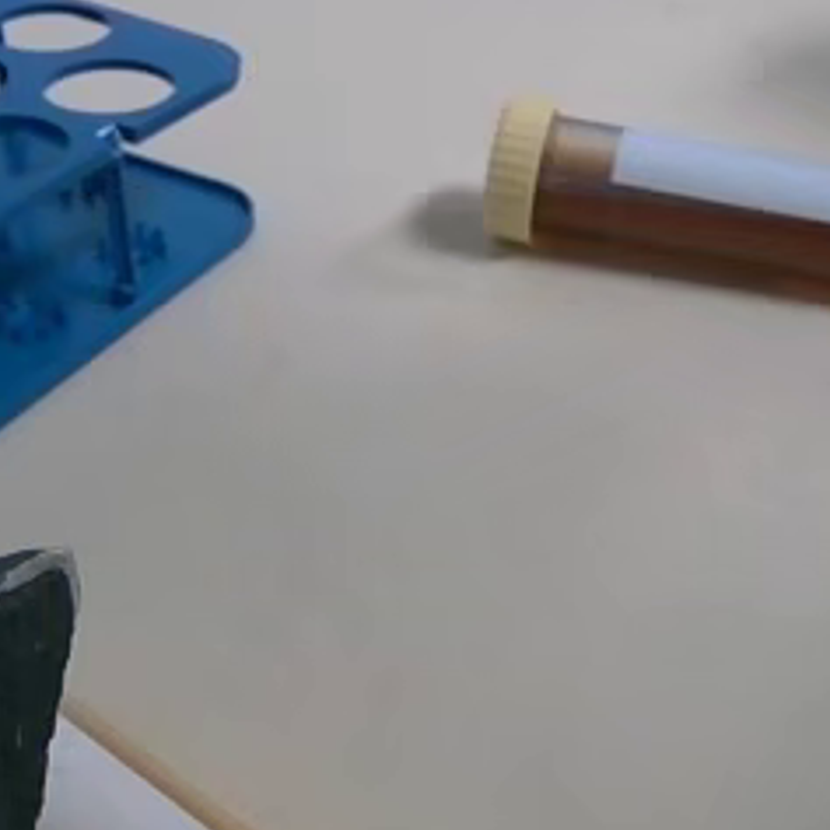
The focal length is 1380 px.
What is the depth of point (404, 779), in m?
0.204
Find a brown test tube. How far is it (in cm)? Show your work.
Location: (579, 190)
Endpoints: (718, 278), (744, 151)
Apparent span = √((744 - 718)² + (278 - 151)²) = 130 px
True span ≈ 3.0 cm
Distance = focal length × true span / apparent span = 1380 × 3.0 / 130 = 31.8 cm
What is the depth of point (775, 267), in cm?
31.8
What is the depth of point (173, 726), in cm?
21.1
